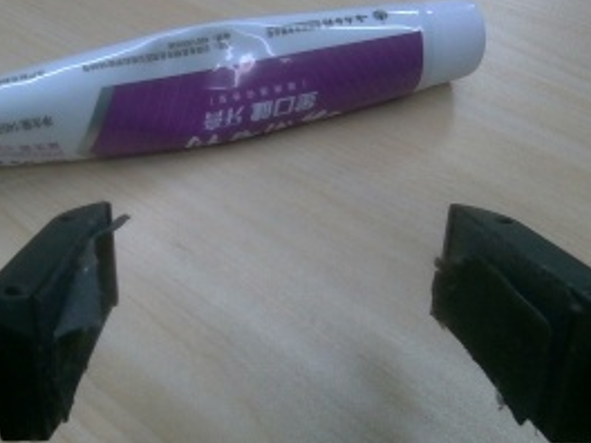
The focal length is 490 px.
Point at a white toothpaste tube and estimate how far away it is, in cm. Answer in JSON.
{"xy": [220, 81], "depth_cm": 15.1}
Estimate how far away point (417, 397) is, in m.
0.123
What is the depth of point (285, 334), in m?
0.132
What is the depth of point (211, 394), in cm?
12.5
